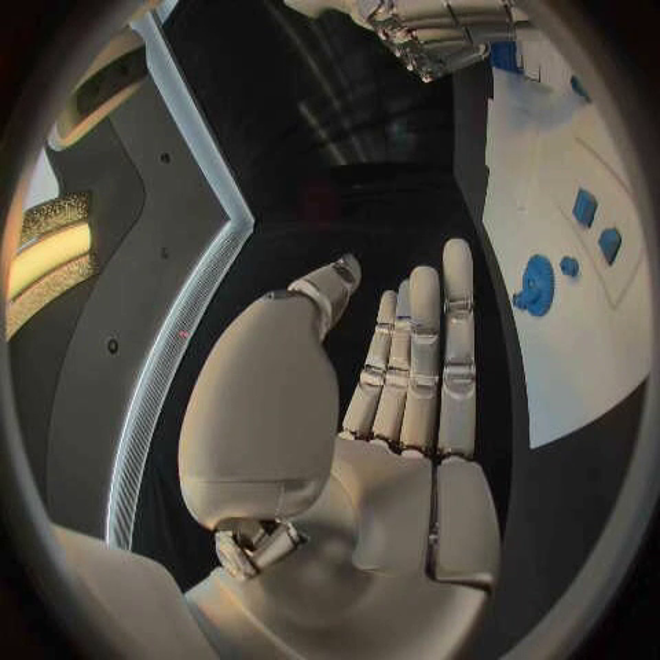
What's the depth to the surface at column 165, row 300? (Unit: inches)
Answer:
39.4 in
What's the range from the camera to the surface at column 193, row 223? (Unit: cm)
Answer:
108.9 cm
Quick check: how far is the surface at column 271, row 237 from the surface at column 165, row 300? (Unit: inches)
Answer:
34.1 in
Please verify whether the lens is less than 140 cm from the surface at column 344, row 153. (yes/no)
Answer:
Yes
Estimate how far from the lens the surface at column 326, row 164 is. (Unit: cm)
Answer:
104.6 cm
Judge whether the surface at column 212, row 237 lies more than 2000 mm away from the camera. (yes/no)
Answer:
No
